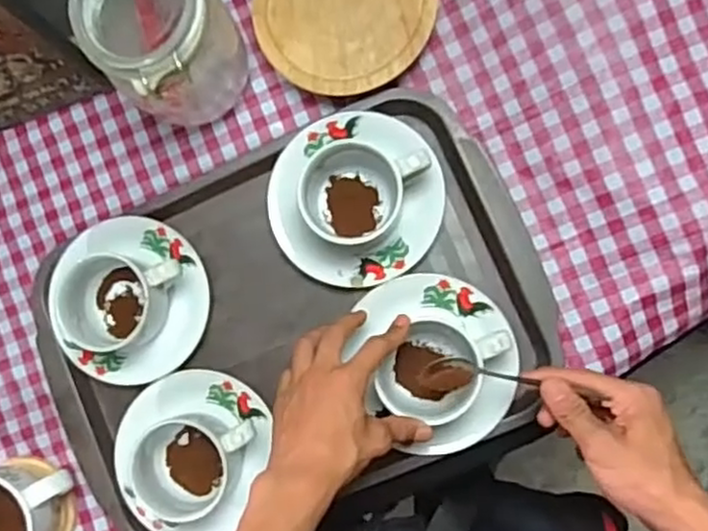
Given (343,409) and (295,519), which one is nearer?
(295,519)

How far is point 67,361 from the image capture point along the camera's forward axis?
61.3 centimetres

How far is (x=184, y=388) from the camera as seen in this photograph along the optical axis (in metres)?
0.61

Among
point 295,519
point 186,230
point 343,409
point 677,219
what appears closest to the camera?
point 295,519

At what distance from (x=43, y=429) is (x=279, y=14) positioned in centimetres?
42.7

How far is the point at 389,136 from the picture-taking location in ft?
1.98

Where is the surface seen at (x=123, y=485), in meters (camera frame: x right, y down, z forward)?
(-0.202, 0.193, 0.603)

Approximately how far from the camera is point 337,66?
23.55 inches

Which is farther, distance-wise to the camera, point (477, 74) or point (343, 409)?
point (477, 74)

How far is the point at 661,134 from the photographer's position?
22.60 inches

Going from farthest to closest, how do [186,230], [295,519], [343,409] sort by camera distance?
[186,230], [343,409], [295,519]

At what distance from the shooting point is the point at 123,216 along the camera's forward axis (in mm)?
629

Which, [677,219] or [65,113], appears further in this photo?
[65,113]

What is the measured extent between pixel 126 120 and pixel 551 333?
422mm

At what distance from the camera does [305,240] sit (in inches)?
24.11

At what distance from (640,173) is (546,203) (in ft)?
0.24

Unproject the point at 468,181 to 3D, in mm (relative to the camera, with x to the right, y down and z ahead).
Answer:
(94, -70, 607)

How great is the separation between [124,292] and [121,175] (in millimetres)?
112

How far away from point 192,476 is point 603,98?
0.46m

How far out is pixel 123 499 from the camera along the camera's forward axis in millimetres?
602

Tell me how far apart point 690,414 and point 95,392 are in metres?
1.01

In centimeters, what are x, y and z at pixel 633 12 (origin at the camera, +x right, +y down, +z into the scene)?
(21.6, -19.7, 57.9)

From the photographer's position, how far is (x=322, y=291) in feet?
1.99
